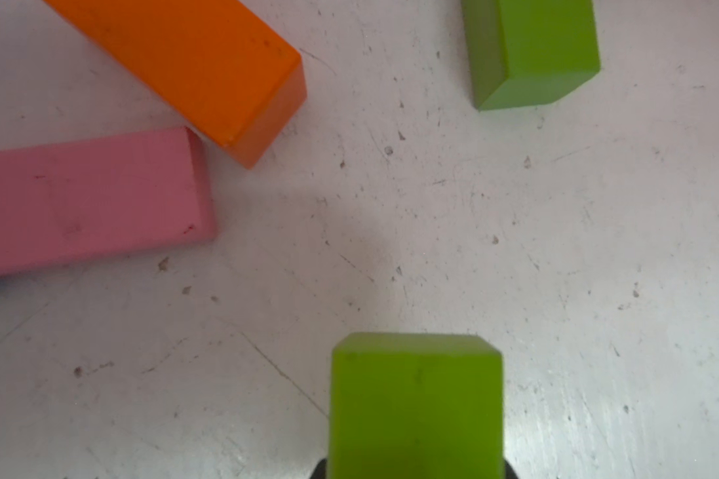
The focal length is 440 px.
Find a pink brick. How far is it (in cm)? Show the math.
Position in the image: (74, 200)
Edge pixels: (65, 143), (84, 260)
Size in pixels = sqrt((84 - 65)**2 + (260 - 143)**2) = 119 px
Actual size ~ 2.9 cm
Depth = focal length * actual size / size in pixels = 440 * 2.9 / 119 = 10.7 cm
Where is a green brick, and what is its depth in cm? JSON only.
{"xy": [415, 394], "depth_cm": 7.8}
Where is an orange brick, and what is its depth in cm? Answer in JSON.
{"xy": [164, 22], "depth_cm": 10.5}
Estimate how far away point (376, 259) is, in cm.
14.0
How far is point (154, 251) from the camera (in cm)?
12.9
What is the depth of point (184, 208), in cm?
11.6
